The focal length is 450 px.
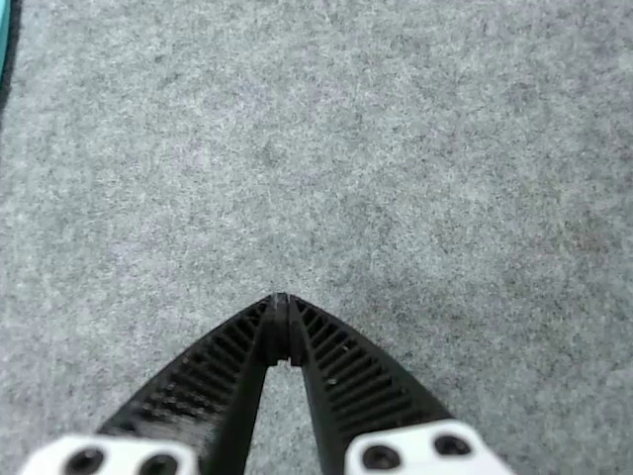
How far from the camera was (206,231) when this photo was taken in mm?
173

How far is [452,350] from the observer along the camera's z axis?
146mm

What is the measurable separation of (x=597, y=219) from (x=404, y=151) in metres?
0.068

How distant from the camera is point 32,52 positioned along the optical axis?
214 mm

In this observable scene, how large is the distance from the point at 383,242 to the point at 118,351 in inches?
4.11

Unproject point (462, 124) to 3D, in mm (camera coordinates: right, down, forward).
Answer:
(59, -40, 168)

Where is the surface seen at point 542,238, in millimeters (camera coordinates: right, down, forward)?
(80, 2, 151)

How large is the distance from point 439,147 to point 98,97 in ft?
0.486

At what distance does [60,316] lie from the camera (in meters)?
0.173

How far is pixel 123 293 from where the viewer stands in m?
0.171

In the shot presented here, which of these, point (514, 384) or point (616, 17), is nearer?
point (514, 384)

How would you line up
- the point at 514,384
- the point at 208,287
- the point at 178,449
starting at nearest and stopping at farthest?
the point at 178,449 < the point at 514,384 < the point at 208,287

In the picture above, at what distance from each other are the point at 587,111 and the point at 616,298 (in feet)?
0.220

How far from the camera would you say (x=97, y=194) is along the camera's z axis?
18.6 cm

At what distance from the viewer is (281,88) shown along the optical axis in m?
0.186

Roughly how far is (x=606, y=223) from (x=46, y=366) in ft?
0.670

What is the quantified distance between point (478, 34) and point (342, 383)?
15.1cm

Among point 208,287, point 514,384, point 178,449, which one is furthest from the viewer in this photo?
point 208,287

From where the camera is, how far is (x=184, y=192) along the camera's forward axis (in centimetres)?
18.0

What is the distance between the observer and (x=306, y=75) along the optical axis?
0.609 ft

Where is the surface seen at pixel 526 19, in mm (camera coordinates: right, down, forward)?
(87, -83, 176)

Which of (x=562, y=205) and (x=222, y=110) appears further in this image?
(x=222, y=110)

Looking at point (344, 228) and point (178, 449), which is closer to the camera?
point (178, 449)
